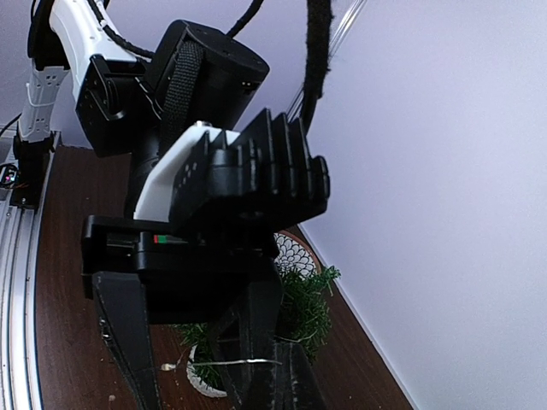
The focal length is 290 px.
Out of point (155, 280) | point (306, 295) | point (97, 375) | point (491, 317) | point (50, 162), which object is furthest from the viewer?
point (50, 162)

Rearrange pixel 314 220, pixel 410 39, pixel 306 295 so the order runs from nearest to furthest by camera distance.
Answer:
pixel 306 295
pixel 410 39
pixel 314 220

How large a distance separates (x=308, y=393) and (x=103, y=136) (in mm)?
197

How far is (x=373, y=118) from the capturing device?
0.746 m

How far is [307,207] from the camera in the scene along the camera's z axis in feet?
0.285

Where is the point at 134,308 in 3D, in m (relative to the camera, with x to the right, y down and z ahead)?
(-0.054, 0.040, 0.096)

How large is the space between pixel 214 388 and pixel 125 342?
33.7cm

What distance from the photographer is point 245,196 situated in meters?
0.076

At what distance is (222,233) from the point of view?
5.32 inches

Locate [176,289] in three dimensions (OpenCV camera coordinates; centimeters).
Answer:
(-4.7, 4.0, 12.5)

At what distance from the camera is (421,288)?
0.606 m

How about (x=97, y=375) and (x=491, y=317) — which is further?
(x=491, y=317)

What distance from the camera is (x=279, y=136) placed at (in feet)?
0.258

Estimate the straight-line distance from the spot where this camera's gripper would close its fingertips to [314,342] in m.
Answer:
0.208

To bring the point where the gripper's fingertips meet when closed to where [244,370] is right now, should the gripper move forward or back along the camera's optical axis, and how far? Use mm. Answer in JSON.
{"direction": "forward", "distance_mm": 32}

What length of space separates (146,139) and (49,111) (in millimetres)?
388

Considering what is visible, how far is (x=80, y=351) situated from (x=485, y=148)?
2.777 ft

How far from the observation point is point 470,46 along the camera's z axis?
0.519 m

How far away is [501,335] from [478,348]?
0.203 feet

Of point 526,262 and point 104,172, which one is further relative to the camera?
point 104,172

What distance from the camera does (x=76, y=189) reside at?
558 millimetres

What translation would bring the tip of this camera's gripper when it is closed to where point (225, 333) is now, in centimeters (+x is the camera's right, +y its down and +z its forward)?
(-3.0, 1.6, 5.2)

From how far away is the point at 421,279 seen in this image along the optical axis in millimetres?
609

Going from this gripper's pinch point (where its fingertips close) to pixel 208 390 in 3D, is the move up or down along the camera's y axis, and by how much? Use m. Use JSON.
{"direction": "down", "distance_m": 0.217}

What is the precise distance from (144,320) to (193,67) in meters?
0.121

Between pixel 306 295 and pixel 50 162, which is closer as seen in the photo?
pixel 306 295

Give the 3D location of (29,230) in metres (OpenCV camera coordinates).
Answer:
(-0.481, 0.053, 0.416)
